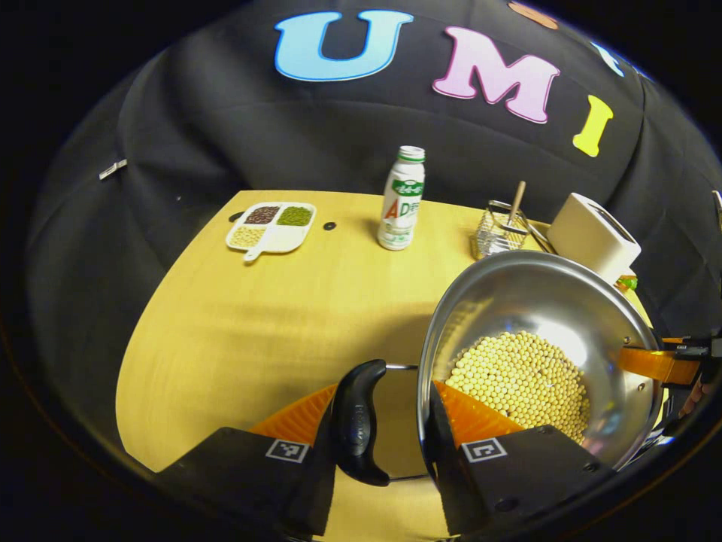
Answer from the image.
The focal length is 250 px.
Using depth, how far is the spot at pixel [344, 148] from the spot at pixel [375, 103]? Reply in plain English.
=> Straight-line distance, the spot at pixel [344, 148] to the spot at pixel [375, 103]: 0.164 meters.
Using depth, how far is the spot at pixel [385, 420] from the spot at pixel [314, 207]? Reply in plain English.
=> Straight-line distance, the spot at pixel [385, 420] to the spot at pixel [314, 207]: 0.458 meters.
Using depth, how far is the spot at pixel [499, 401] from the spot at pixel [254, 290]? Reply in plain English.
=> Straight-line distance, the spot at pixel [499, 401] to the spot at pixel [254, 290]: 0.360 meters.
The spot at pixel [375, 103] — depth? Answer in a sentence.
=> The spot at pixel [375, 103] sits 0.459 meters from the camera.
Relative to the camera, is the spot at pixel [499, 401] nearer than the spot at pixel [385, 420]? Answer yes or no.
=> yes
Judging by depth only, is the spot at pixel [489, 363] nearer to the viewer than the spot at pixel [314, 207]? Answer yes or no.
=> yes
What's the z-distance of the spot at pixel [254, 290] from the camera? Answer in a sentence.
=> The camera is separated from the spot at pixel [254, 290] by 0.352 meters.
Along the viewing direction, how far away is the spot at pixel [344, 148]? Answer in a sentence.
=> The camera is separated from the spot at pixel [344, 148] by 0.560 meters.
